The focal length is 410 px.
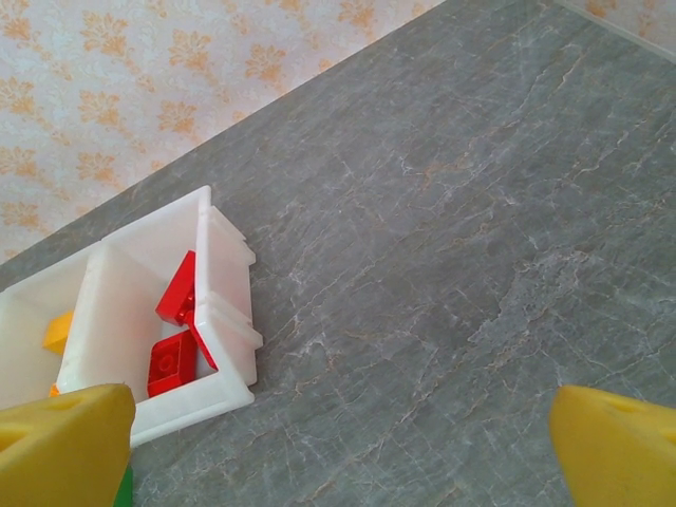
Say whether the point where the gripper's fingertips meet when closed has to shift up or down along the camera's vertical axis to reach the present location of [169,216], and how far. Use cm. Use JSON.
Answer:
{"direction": "up", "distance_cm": 6.5}

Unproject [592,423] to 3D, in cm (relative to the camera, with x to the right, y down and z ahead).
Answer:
(4.8, 3.3, 7.9)

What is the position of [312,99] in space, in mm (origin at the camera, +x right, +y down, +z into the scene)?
(-38, -190, 520)

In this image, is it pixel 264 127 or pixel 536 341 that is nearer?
pixel 536 341

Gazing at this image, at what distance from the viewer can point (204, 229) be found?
0.326 meters

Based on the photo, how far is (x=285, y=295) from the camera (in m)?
0.359

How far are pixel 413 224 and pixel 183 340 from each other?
0.715ft

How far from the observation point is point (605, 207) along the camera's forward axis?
0.284 m

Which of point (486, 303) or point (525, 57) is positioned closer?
point (486, 303)

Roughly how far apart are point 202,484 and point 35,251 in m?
0.498

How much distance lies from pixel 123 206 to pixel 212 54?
239mm

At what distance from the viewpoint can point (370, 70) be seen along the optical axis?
19.82 inches

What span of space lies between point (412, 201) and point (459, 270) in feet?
0.276

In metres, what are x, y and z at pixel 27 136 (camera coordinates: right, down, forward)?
(-0.413, -0.149, 0.537)

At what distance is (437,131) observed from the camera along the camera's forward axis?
1.295ft

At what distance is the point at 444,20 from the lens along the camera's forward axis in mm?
498

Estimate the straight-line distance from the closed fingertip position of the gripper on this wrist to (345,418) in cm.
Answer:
20.0

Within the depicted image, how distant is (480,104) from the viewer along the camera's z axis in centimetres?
39.2

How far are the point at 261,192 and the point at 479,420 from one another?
0.317 m

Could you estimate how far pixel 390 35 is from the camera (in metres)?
0.530

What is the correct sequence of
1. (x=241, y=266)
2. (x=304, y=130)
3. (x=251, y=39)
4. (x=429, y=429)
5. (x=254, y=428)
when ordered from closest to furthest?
(x=429, y=429) < (x=254, y=428) < (x=241, y=266) < (x=304, y=130) < (x=251, y=39)

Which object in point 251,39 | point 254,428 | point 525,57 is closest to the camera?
point 254,428

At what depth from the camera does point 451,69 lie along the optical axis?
17.28 inches

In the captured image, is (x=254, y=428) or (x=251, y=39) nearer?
(x=254, y=428)

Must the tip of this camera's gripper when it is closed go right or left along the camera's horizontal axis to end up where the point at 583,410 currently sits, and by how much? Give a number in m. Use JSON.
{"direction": "right", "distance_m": 0.048}

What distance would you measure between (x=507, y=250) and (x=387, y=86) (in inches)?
10.41

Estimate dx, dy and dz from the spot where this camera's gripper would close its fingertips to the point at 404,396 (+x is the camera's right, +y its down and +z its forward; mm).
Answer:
(40, 61, 176)
